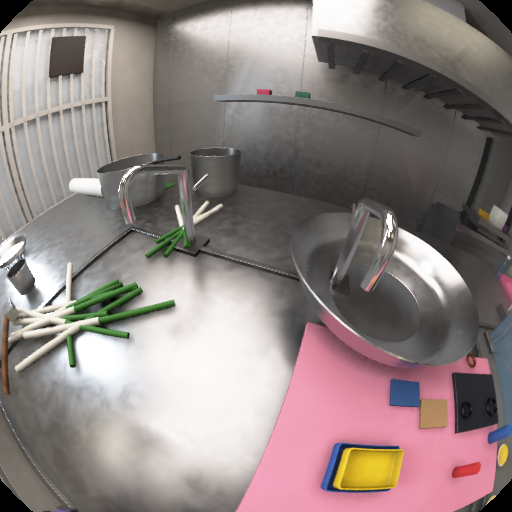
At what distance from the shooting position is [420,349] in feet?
1.184

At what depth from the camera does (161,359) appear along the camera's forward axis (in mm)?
382

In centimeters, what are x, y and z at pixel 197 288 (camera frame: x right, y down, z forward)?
(-16.5, 9.2, 55.8)

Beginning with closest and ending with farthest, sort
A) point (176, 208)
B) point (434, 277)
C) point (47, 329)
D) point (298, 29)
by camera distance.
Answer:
point (47, 329), point (434, 277), point (176, 208), point (298, 29)

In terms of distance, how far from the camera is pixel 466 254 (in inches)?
33.41

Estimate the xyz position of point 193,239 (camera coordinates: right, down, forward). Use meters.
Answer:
(-0.214, -0.057, 0.679)

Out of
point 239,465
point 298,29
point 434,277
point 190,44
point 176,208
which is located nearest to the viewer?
point 239,465

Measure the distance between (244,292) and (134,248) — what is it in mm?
459

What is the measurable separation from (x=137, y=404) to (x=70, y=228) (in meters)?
0.997

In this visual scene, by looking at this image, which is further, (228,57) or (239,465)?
(228,57)

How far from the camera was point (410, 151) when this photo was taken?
1.418m

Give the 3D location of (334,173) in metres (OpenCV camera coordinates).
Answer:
(0.803, -0.844, 1.874)

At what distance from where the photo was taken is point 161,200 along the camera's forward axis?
1.015 metres

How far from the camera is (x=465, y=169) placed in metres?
1.194

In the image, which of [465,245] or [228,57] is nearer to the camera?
[465,245]

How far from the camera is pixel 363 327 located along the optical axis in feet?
1.485

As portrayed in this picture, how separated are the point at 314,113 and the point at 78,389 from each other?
233.6cm

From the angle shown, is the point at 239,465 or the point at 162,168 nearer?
the point at 239,465

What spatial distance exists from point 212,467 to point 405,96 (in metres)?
2.535

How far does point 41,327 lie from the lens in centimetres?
33.6

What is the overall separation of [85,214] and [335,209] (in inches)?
56.91

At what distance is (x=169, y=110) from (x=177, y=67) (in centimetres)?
59.0

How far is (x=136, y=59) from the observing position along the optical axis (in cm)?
131.4
